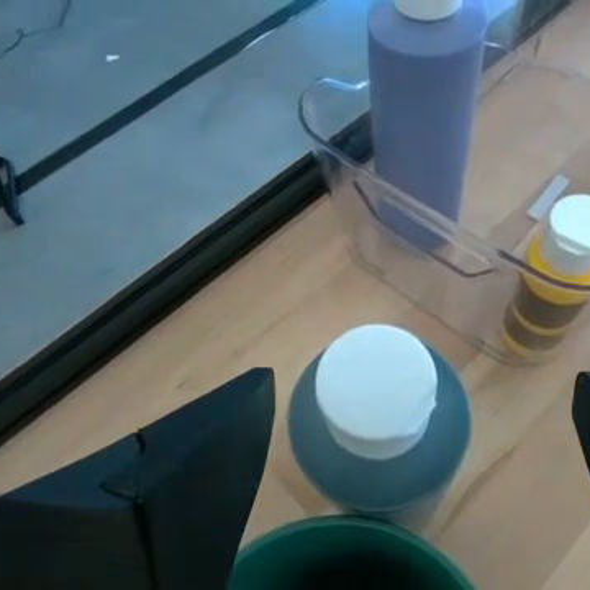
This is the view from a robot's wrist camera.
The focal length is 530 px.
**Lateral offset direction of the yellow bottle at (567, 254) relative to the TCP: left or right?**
right

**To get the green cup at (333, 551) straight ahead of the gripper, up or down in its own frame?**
down

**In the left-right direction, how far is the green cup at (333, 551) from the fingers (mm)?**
left: 22

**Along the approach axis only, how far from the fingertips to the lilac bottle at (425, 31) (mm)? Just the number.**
136

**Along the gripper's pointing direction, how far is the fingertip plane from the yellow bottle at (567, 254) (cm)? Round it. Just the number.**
11

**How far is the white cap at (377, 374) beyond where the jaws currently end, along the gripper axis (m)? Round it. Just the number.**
0.01

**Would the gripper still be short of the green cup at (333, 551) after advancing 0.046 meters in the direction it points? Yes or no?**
no

